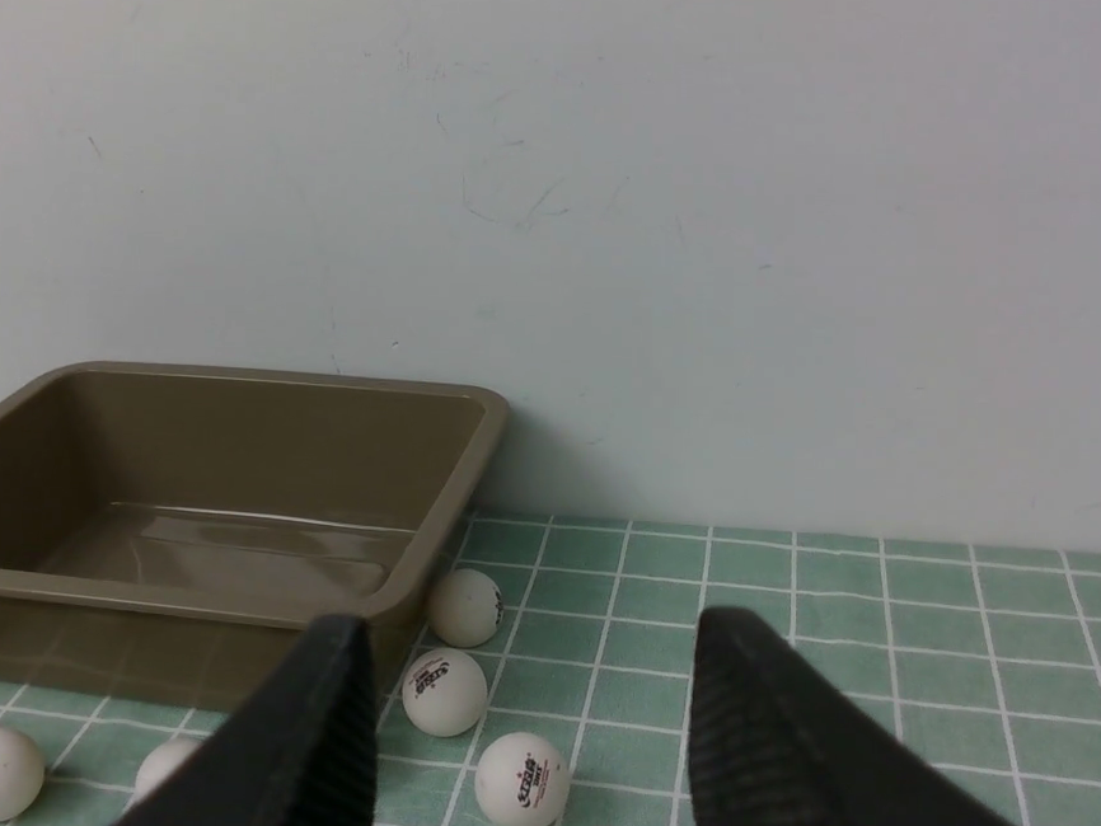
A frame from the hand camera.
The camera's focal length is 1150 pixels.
The segment joining the box at <101, 591> and the ball at <444, 690> has a length of 16.3 cm.
The width of the ball at <444, 690> is 4.1 cm.
